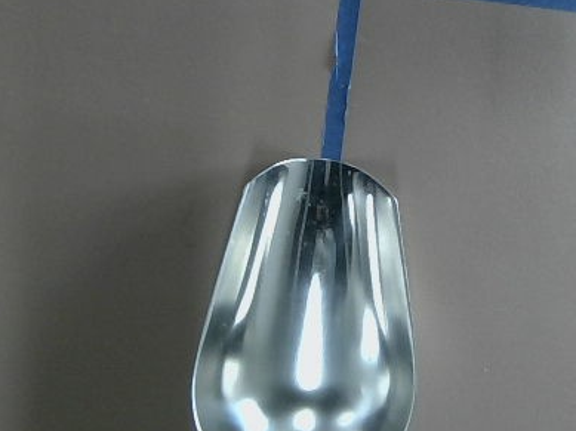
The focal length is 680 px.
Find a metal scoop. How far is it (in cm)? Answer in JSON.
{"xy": [302, 375], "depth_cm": 30.9}
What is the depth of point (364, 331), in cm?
31.4
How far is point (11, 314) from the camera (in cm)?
33.0
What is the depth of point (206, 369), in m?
0.30
